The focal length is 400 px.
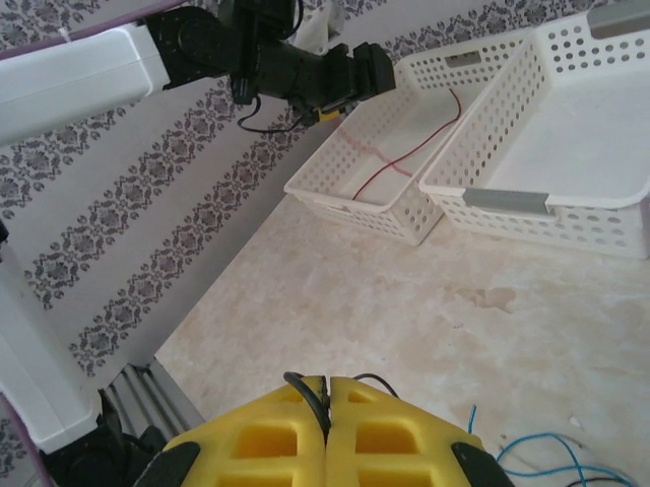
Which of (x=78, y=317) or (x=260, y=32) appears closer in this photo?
(x=260, y=32)

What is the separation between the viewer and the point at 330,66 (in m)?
0.448

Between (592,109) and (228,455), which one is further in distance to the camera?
(592,109)

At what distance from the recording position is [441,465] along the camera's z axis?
0.192 feet

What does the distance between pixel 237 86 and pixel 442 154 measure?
231 mm

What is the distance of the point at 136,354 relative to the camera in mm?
748

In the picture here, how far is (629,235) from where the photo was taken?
31.0 cm

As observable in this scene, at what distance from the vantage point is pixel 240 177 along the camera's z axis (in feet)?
2.716

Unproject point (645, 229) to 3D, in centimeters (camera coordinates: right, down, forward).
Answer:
(24.3, -1.4, 30.0)

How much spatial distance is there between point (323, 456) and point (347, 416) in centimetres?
1.2

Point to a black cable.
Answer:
(312, 398)

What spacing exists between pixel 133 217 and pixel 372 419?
2.421 ft

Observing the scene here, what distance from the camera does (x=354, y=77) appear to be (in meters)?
0.445

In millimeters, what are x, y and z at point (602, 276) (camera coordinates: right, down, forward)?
(238, 25, 339)

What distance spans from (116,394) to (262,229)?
1.280ft

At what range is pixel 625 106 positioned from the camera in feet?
1.453

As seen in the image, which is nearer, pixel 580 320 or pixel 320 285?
pixel 580 320

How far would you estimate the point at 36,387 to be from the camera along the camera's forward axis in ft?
1.176
